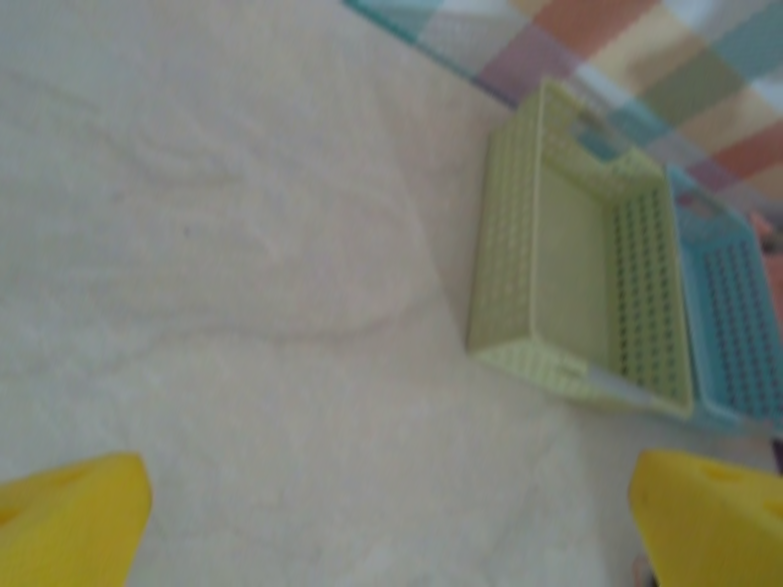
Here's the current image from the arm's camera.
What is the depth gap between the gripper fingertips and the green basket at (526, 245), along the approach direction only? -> 29.9 cm.
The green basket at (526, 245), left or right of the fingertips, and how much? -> Right: 11.5 cm.
